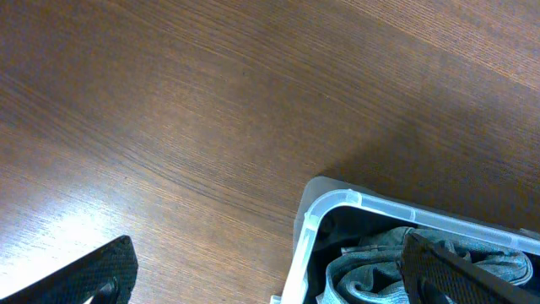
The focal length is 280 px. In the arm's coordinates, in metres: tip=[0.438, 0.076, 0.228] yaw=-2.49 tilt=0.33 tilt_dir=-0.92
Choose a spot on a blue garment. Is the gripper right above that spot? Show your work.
Blue garment: at (364, 281)
Where the gripper would land: (270, 155)
Gap right in the picture ~ 0.073 m
Gap up in the picture ~ -0.078 m
Picture right, in the arm's axes = (cos(yaw), sin(yaw)) = (cos(-2.49), sin(-2.49)) = (-0.795, -0.606)
Picture up, in the arm's axes = (-sin(yaw), cos(yaw)) = (0.606, -0.795)
Move = gap right * picture right + gap up * picture up = 0.073 * (-0.795, -0.606) + (-0.078) * (0.606, -0.795) = (-0.105, 0.018) m
Goal = tip + move = (0.438, 0.076) + (-0.105, 0.018) = (0.333, 0.094) m
Length of the move = sqrt((-0.105)**2 + 0.018**2) = 0.107 m
Lined up (within 0.02 m)? 0.107 >= 0.02, so no
